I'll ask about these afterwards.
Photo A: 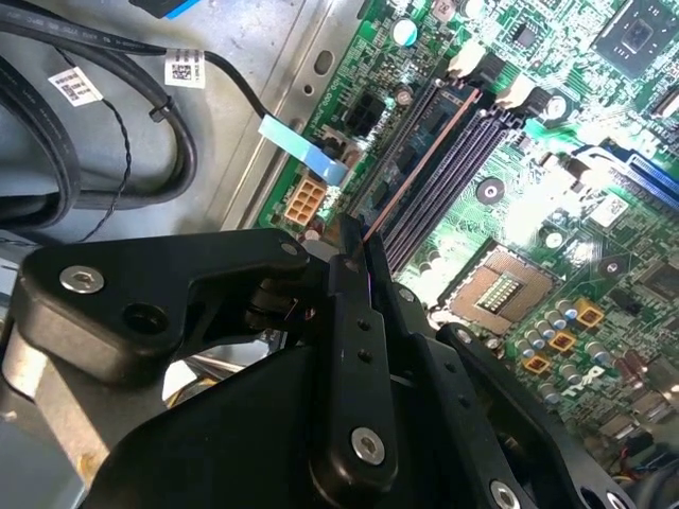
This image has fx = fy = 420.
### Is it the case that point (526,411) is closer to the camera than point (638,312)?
Yes.

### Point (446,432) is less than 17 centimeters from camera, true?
Yes.

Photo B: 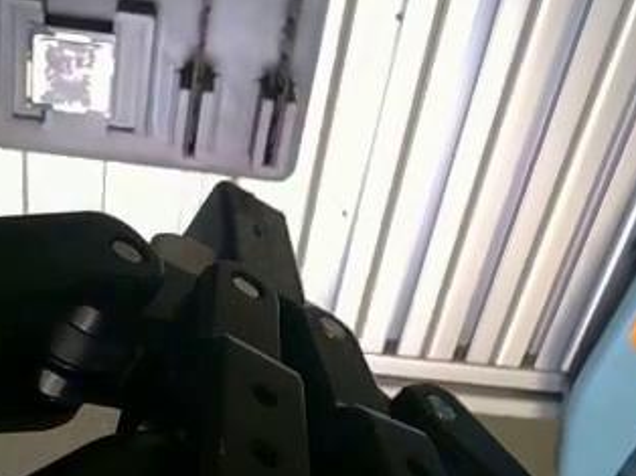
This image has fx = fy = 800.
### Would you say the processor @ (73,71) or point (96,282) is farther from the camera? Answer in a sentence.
The farther one is the processor @ (73,71).

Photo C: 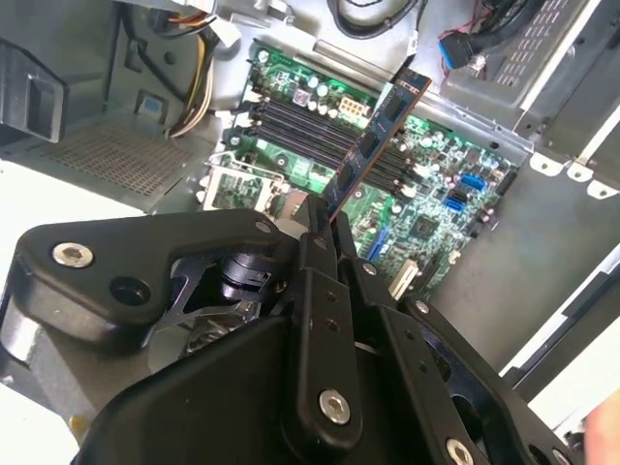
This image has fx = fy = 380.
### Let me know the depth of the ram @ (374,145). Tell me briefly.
Depth: 14.2 centimeters.

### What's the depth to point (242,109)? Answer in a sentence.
The depth is 30.9 centimeters.

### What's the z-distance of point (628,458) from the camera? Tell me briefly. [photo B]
About 46.6 centimeters.

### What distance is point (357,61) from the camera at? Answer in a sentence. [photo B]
I'd estimate 36.8 centimeters.

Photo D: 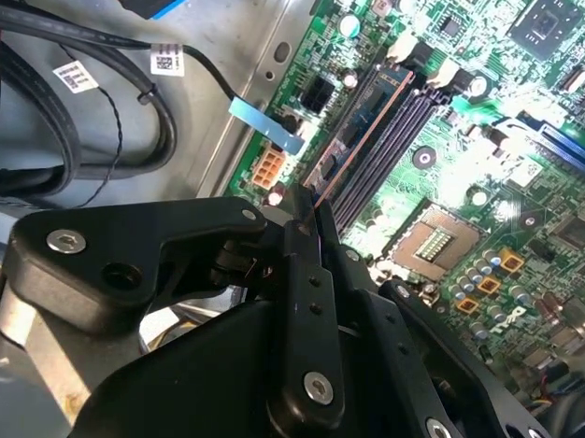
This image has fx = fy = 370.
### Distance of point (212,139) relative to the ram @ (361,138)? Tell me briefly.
Roughly 7.7 centimeters.

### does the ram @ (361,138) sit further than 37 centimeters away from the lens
No.

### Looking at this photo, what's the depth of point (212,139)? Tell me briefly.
Looks like 19.4 centimeters.

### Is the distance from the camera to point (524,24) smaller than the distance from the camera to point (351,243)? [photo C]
No.

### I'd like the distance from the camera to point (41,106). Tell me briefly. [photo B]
Maybe 34.4 centimeters.

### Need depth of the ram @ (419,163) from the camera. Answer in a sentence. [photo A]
Its depth is about 16.6 centimeters.

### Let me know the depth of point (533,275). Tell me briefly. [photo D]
22.2 centimeters or so.

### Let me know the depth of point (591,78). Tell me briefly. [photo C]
29.8 centimeters, roughly.

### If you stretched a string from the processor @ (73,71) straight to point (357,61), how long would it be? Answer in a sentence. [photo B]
I'd say 12.6 centimeters.

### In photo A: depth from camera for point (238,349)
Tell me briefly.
Looks like 23.4 centimeters.

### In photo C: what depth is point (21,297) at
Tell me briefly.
Roughly 6.5 centimeters from the viewpoint.

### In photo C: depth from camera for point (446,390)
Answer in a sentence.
Point (446,390) sits about 7.8 centimeters away.

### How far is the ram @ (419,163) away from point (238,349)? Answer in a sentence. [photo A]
The distance is about 14.3 centimeters.

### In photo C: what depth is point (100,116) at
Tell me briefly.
29.6 centimeters.

